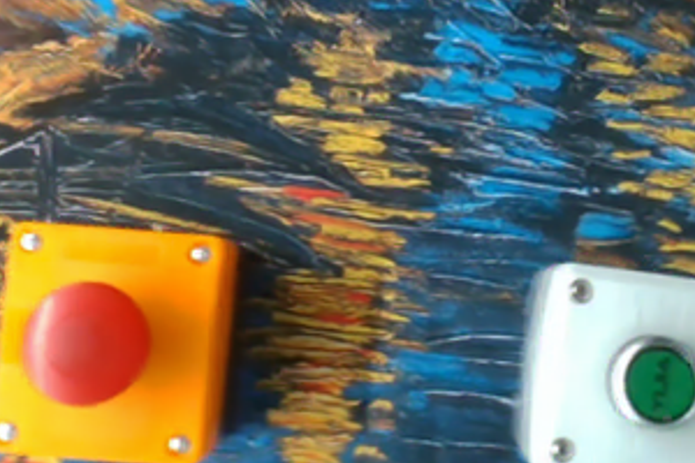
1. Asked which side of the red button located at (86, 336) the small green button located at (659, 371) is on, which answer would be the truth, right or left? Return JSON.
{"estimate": "right"}
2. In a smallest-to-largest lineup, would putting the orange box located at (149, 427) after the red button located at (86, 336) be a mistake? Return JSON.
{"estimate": "no"}
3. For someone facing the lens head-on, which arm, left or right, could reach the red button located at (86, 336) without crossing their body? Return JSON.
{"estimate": "right"}
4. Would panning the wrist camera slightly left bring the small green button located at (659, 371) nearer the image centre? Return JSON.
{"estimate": "no"}
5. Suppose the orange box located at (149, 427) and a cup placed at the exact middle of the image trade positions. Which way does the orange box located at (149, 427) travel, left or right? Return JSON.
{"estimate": "right"}
